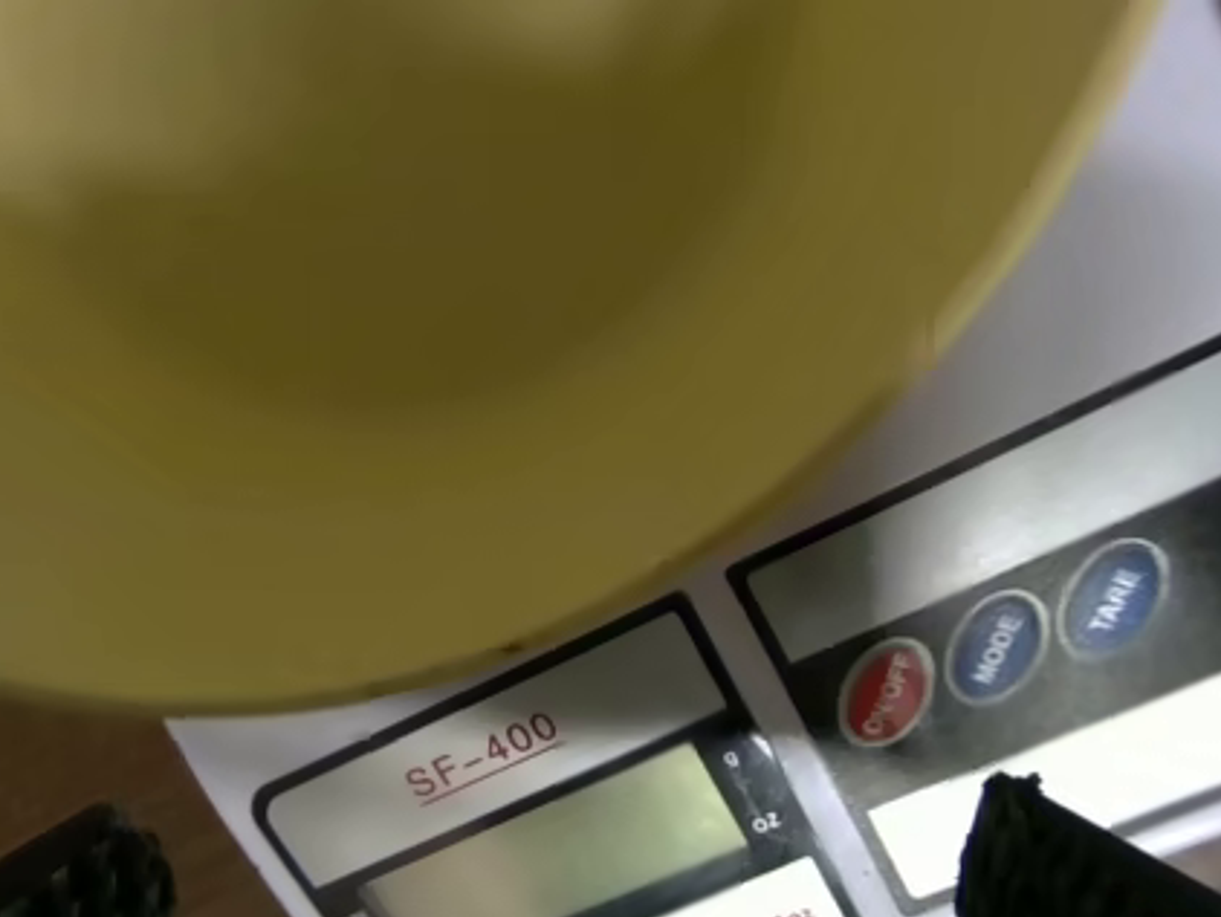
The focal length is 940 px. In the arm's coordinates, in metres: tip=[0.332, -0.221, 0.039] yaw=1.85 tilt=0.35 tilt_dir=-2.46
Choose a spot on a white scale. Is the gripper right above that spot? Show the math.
White scale: pixel (1092, 591)
Going straight down, the gripper lands at: (586, 751)
Gap right in the picture ≈ 0.060 m
Gap up in the picture ≈ 0.023 m
Picture right, in the arm's axes = (cos(yaw), sin(yaw)) = (cos(1.85), sin(1.85)) = (-0.276, 0.961)
Picture up, in the arm's axes = (-sin(yaw), cos(yaw)) = (-0.961, -0.276)
Move = gap right × picture right + gap up × picture up = 0.060 × (-0.276, 0.961) + 0.023 × (-0.961, -0.276) = (-0.039, 0.051) m
Goal = tip + move = (0.332, -0.221) + (-0.039, 0.051) = (0.293, -0.170) m
Distance to move = √((-0.039)² + 0.051²) = 0.064 m
Lined up (within 0.02 m)? 0.064 ≥ 0.02, so no
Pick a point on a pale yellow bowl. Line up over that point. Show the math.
Pale yellow bowl: pixel (238, 342)
Going straight down, the gripper lands at: (586, 751)
Gap right in the picture ≈ -0.037 m
Gap up in the picture ≈ 0.051 m
Picture right, in the arm's axes = (cos(yaw), sin(yaw)) = (cos(1.85), sin(1.85)) = (-0.276, 0.961)
Picture up, in the arm's axes = (-sin(yaw), cos(yaw)) = (-0.961, -0.276)
Move = gap right × picture right + gap up × picture up = -0.037 × (-0.276, 0.961) + 0.051 × (-0.961, -0.276) = (-0.039, -0.050) m
Goal = tip + move = (0.332, -0.221) + (-0.039, -0.050) = (0.293, -0.271) m
Distance to move = √((-0.039)² + (-0.050)²) = 0.063 m
Lined up to begin with (within 0.02 m)? 0.063 ≥ 0.02, so no
